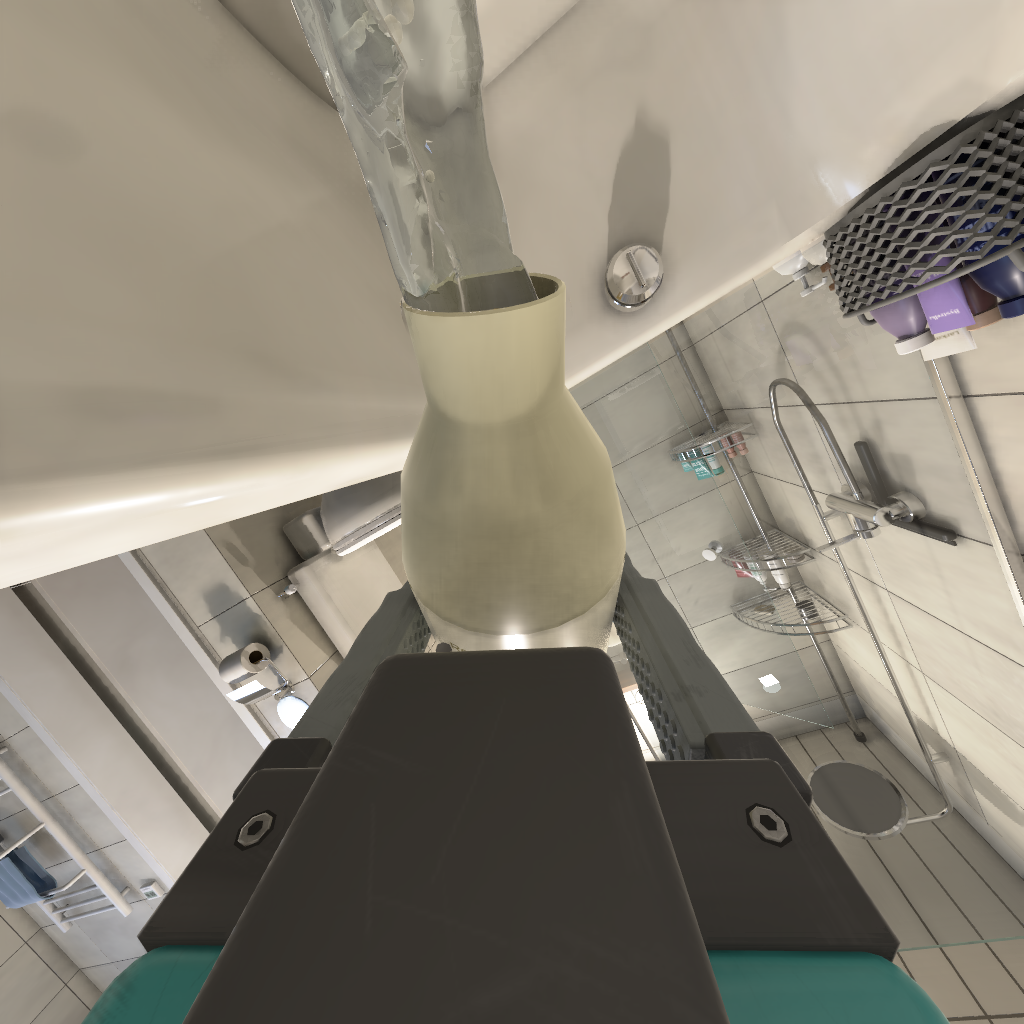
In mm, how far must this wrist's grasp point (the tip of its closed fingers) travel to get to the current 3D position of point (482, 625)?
82

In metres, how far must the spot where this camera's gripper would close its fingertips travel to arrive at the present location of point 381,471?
0.271

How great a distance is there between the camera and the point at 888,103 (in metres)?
0.383

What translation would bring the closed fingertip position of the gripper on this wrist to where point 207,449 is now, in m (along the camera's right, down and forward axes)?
(-0.145, -0.051, 0.002)

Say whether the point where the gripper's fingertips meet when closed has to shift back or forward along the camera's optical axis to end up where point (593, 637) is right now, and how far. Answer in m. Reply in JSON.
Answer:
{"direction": "back", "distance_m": 0.063}

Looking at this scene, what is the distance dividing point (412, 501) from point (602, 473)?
0.043m

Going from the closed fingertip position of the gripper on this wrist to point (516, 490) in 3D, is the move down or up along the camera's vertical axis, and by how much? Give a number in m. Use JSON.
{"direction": "up", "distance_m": 0.027}

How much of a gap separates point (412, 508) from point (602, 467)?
44 millimetres

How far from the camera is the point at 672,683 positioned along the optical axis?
8.2 centimetres

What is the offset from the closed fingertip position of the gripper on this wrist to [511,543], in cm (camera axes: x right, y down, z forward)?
(-0.5, -1.6, -9.3)

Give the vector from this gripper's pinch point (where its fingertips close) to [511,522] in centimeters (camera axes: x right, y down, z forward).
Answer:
(-0.5, -2.0, -9.4)

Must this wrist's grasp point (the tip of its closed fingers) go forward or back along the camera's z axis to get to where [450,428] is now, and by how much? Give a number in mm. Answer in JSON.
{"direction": "back", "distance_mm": 95}

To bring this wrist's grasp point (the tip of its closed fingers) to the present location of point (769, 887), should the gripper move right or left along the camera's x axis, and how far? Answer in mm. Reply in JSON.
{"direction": "right", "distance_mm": 24}

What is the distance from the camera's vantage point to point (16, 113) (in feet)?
0.474

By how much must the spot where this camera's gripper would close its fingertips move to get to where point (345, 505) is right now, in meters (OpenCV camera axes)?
(-0.514, -0.042, 0.948)

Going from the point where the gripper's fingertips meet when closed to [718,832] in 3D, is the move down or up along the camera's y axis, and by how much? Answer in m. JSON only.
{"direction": "down", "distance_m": 0.018}

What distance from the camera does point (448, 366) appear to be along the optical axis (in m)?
0.063

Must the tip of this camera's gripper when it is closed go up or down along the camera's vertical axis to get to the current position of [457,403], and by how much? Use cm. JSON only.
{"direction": "up", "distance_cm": 4.3}

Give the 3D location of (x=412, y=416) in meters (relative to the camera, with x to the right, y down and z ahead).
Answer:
(-0.103, -0.099, 0.378)

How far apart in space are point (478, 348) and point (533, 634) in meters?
0.064
